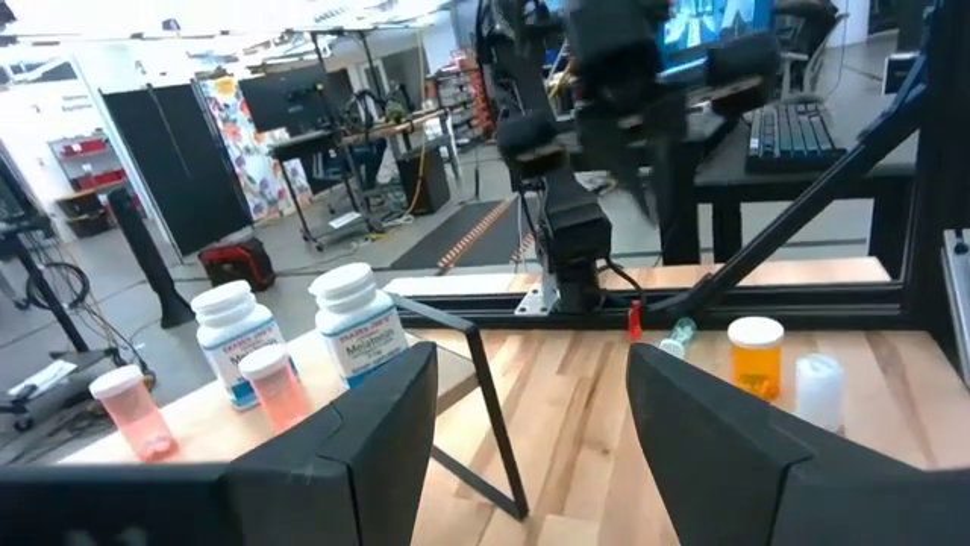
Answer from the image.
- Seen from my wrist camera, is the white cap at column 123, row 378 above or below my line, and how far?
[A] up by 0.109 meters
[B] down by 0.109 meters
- B
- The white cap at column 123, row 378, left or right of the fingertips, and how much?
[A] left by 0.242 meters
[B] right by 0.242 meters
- A
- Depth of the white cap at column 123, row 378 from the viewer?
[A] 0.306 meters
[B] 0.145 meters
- A
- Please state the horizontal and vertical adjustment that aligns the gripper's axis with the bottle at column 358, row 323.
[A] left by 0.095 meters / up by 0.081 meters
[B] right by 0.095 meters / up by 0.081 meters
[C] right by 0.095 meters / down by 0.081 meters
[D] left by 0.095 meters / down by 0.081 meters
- D
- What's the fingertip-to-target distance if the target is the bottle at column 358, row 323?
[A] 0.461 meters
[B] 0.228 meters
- B
